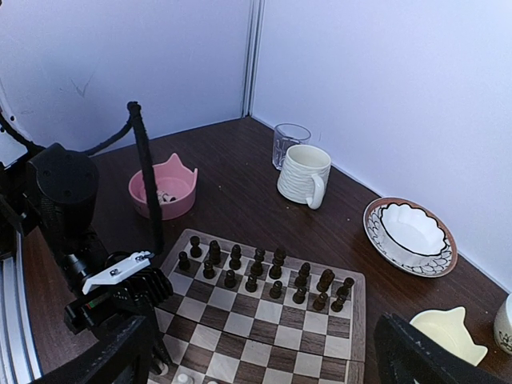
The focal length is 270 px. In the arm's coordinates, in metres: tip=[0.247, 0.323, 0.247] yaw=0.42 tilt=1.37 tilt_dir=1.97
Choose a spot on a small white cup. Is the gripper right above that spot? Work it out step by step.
Small white cup: pixel (294, 186)
Spot straight below the gripper: below the picture
Gap right in the picture ~ 0.082 m
Gap up in the picture ~ 0.385 m
Picture right, in the arm's axes = (cos(yaw), sin(yaw)) = (cos(0.42), sin(0.42)) = (0.913, 0.408)
Picture up, in the arm's axes = (-sin(yaw), cos(yaw)) = (-0.408, 0.913)
Move = gap right * picture right + gap up * picture up = 0.082 * (0.913, 0.408) + 0.385 * (-0.408, 0.913) = (-0.082, 0.385) m
Goal = tip + move = (0.247, 0.323) + (-0.082, 0.385) = (0.165, 0.708) m
Distance to move = sqrt((-0.082)**2 + 0.385**2) = 0.394 m
Lined up (within 0.02 m)? 0.394 >= 0.02, so no
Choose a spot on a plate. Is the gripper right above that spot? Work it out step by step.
Plate: pixel (438, 267)
Spot straight below the gripper: below the picture
Gap right in the picture ~ 0.336 m
Gap up in the picture ~ 0.203 m
Picture right, in the arm's axes = (cos(yaw), sin(yaw)) = (cos(0.42), sin(0.42)) = (0.913, 0.408)
Picture up, in the arm's axes = (-sin(yaw), cos(yaw)) = (-0.408, 0.913)
Move = gap right * picture right + gap up * picture up = 0.336 * (0.913, 0.408) + 0.203 * (-0.408, 0.913) = (0.224, 0.322) m
Goal = tip + move = (0.247, 0.323) + (0.224, 0.322) = (0.471, 0.645) m
Distance to move = sqrt(0.224**2 + 0.322**2) = 0.392 m
Lined up (within 0.02 m)? 0.392 >= 0.02, so no
